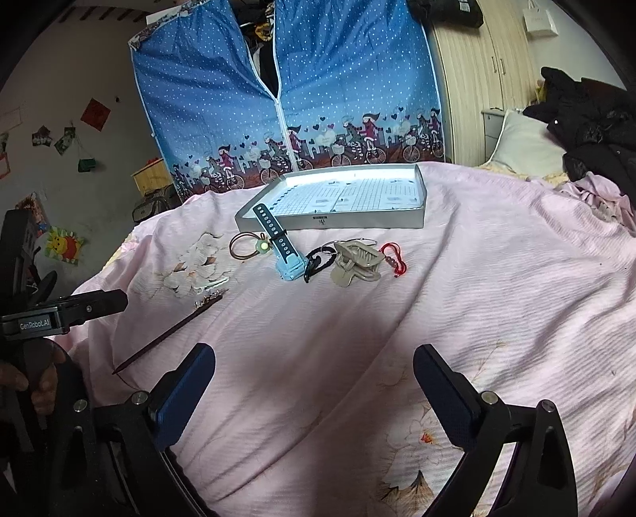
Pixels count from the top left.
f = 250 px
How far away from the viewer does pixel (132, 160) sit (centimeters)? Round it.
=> Approx. 179 centimeters
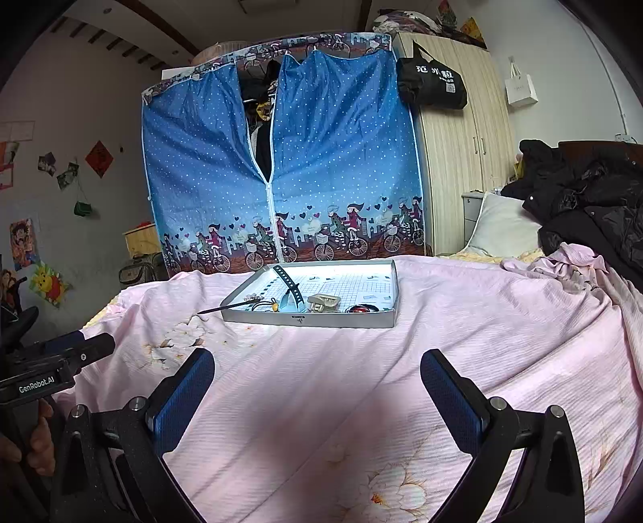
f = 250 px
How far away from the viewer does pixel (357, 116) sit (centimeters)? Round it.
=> Approx. 101 centimeters
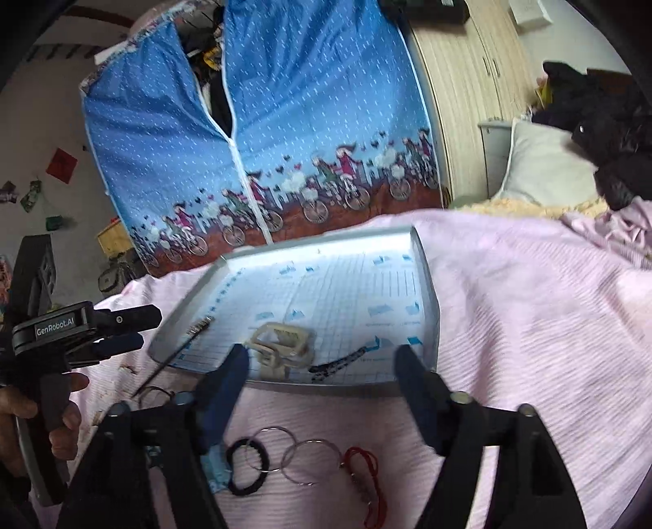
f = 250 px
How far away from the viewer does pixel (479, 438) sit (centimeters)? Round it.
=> Approx. 5 centimeters
